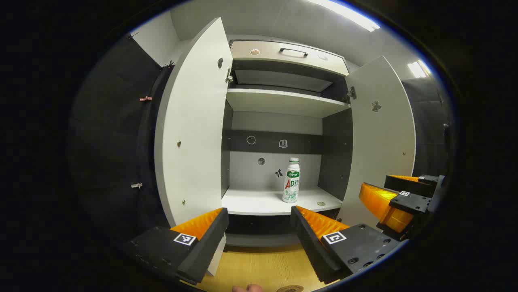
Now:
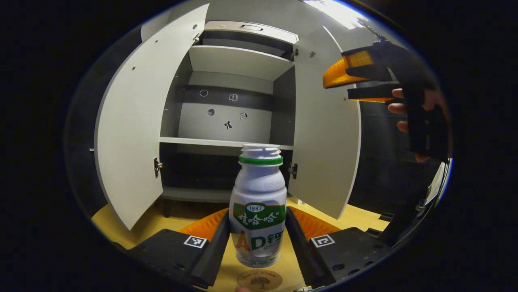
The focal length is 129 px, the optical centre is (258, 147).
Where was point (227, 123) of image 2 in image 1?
[278, 171]
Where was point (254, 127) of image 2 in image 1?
[304, 173]
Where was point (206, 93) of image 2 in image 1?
[254, 139]
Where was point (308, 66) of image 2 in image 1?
[367, 122]
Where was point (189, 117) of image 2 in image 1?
[239, 167]
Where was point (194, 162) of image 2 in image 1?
hidden
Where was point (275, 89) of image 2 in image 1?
[325, 129]
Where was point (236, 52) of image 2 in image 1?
[283, 98]
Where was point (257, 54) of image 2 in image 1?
[309, 100]
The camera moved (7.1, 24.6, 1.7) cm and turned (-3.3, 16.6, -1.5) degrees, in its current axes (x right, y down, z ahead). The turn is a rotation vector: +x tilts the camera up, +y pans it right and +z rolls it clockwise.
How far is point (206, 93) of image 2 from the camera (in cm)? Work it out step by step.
Same point in image 1: (254, 139)
Lens distortion: too large to triangulate
Depth ≈ 60.2 cm
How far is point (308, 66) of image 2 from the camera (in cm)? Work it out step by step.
Same point in image 1: (367, 122)
Lens distortion: too large to triangulate
Depth ≈ 37.7 cm
